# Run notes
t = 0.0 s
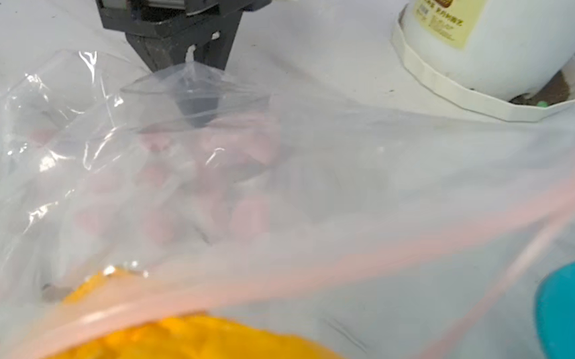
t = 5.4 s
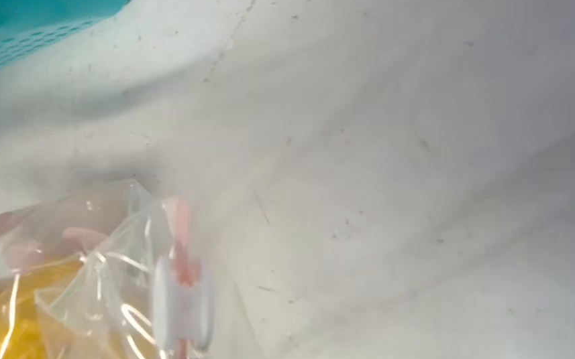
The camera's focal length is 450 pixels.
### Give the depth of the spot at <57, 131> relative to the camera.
23.9cm.

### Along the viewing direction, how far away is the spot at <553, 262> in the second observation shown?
14.0cm.

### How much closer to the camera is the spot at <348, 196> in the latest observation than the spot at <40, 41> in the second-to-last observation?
19.5cm.

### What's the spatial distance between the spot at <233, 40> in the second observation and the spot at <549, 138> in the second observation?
10.1cm.

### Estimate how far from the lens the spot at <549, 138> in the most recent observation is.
13.5cm.

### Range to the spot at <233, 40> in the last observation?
17.2cm.

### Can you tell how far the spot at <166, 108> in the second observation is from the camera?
19.4cm.

